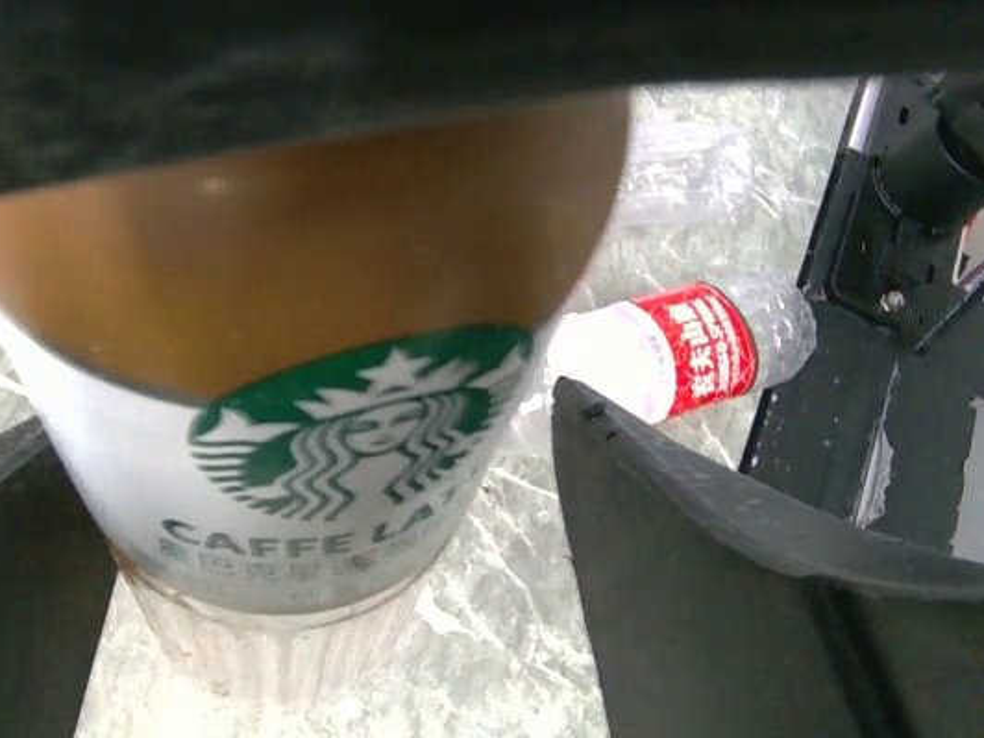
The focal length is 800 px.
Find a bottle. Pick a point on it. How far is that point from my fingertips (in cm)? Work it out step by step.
Where the fingertips would meet: pixel (349, 393), depth: about 14.9 cm
Bottle: pixel (698, 344), depth: about 39.6 cm
Forward = object depth - fingertip depth = 39.6 - 14.9 = 24.7 cm
Right of the fingertips: about 16.3 cm
Down from the fingertips: about 0.5 cm
Distance = sqrt(forward^2 + right^2 + down^2) = sqrt(24.7^2 + 16.3^2 + 0.5^2) = 29.6 cm
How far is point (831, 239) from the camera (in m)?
0.497
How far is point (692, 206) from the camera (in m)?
0.488
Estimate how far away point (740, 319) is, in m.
0.403
